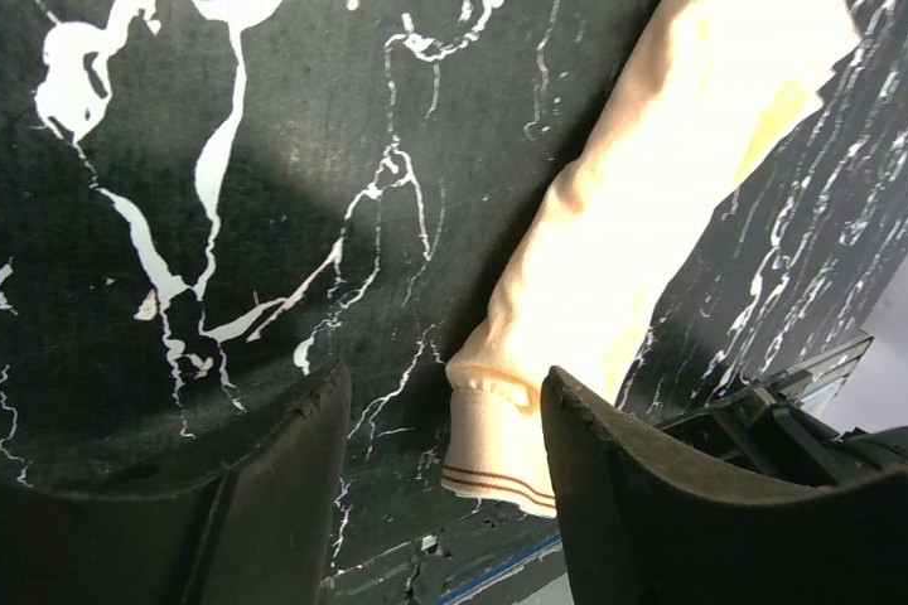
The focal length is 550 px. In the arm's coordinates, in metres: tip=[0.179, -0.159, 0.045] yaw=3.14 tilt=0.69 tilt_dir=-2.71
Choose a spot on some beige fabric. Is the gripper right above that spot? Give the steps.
Beige fabric: at (734, 57)
Going straight down, the gripper lands at: (381, 316)
Gap right in the image ~ 0.129 m
Gap up in the image ~ 0.066 m
Image right, in the arm's axes = (cos(yaw), sin(yaw)) = (cos(3.14), sin(3.14)) = (-1.000, 0.002)
Image up, in the arm's axes = (-sin(yaw), cos(yaw)) = (-0.002, -1.000)
Move = gap right * image right + gap up * image up = 0.129 * (-1.000, 0.002) + 0.066 * (-0.002, -1.000) = (-0.129, -0.066) m
New position = tip + move = (0.179, -0.159) + (-0.129, -0.066) = (0.050, -0.225) m
Length of the move = sqrt((-0.129)**2 + (-0.066)**2) = 0.145 m
Lined up (within 0.02 m)? 0.145 >= 0.02, so no
